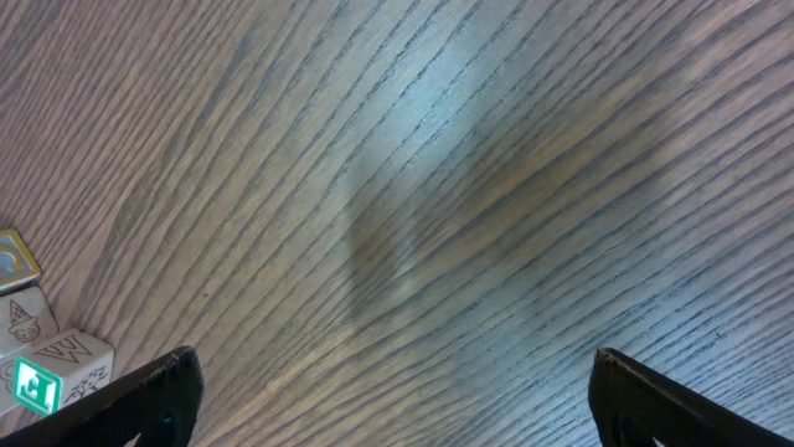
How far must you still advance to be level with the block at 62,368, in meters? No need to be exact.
0.09 meters
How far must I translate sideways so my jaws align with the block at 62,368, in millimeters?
left 175 millimeters
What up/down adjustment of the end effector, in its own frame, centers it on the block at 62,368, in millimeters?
down 86 millimeters
